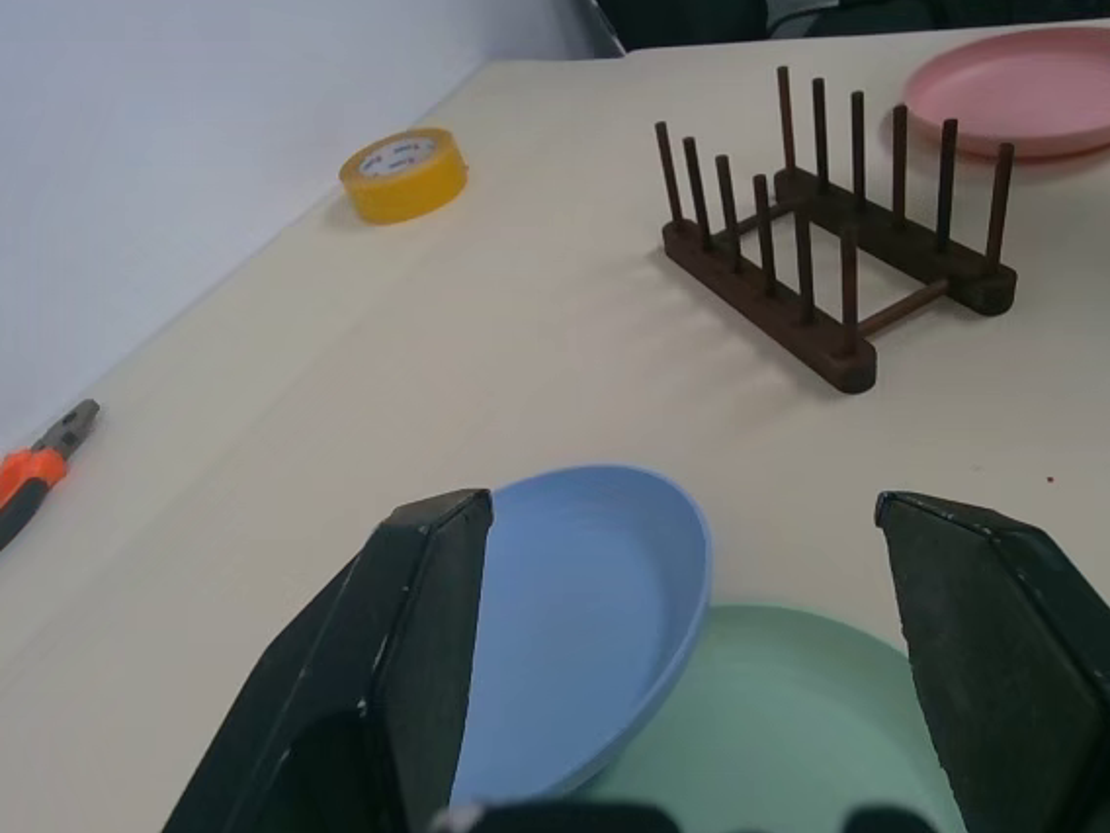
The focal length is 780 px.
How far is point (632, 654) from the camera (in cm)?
31.0
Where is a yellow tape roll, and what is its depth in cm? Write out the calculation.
Pixel: (405, 173)
Edge pixels: (355, 201), (458, 149)
Apparent size = √((458 − 355)² + (201 − 149)²) = 115 px
Physical size ≈ 10.1 cm
Depth = focal length × physical size / apparent size = 780 × 10.1 / 115 = 68.5 cm
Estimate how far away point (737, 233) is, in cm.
47.6
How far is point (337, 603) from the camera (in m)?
0.069
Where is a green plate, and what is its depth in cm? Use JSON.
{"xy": [788, 728], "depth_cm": 27.8}
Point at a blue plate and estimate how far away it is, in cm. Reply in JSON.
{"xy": [597, 581], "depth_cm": 33.8}
